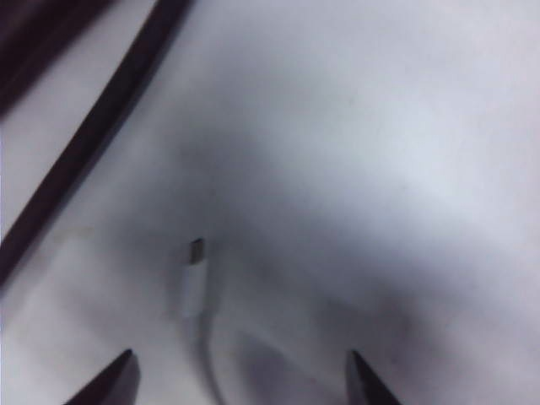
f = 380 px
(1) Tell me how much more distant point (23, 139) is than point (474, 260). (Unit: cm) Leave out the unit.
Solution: 2.5
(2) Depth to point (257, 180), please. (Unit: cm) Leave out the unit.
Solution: 12.9
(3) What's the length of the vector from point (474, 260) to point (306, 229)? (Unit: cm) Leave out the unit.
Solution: 5.2
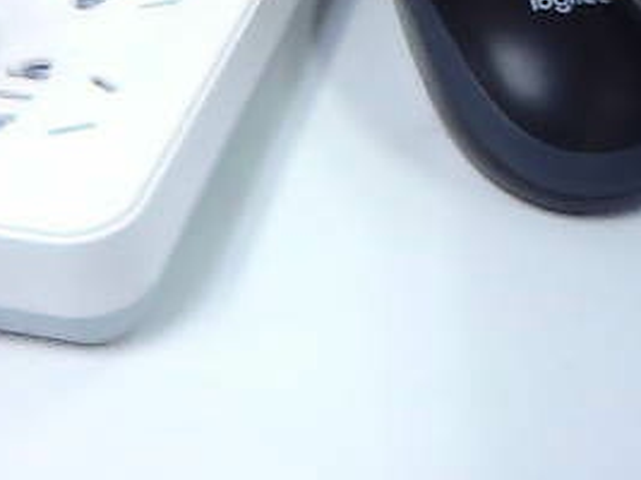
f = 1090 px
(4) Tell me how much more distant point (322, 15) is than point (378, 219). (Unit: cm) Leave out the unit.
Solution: 5.3
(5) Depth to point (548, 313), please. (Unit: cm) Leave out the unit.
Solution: 19.8
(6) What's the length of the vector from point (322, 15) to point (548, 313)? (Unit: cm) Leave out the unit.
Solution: 10.6
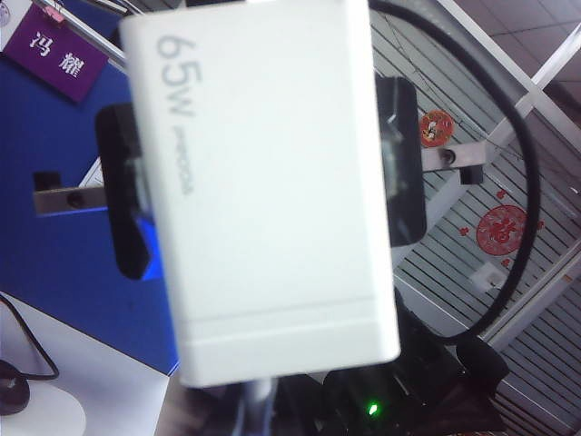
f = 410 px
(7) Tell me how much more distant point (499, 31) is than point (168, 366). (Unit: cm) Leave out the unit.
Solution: 126.3
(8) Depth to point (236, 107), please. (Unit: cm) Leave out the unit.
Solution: 7.1
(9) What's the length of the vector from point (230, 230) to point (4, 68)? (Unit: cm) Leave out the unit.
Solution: 67.5
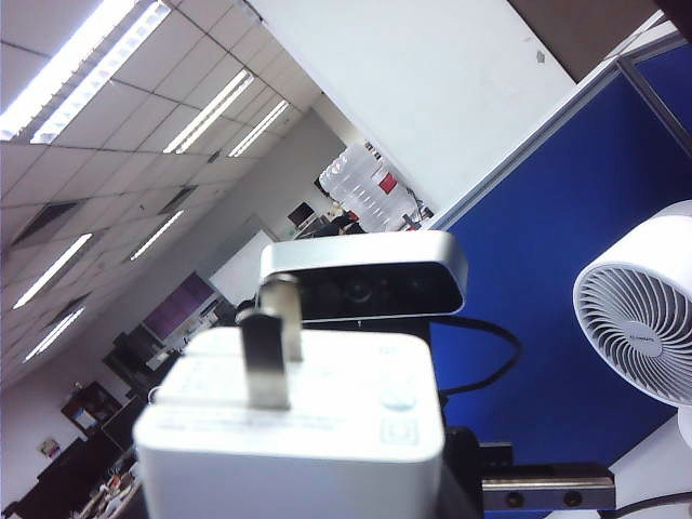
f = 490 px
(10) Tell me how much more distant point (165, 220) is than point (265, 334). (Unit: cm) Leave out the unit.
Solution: 590.8
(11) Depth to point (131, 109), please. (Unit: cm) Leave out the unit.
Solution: 376.3
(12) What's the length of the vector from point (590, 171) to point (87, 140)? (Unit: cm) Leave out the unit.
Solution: 382.2
